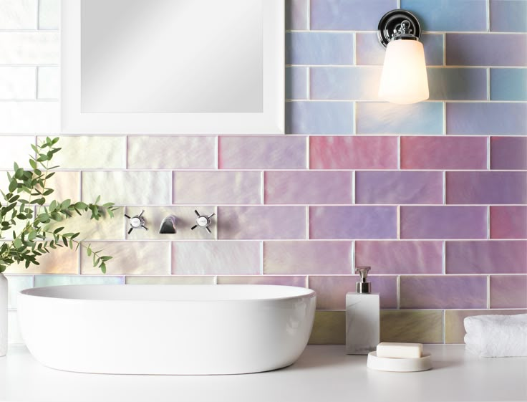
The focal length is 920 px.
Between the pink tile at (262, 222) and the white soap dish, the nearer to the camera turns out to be the white soap dish.
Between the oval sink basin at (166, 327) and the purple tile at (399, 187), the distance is 71 centimetres.
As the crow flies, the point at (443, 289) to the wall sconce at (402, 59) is 54 centimetres.
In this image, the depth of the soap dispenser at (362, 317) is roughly 200 centimetres.
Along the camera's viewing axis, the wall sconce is 207 centimetres out.
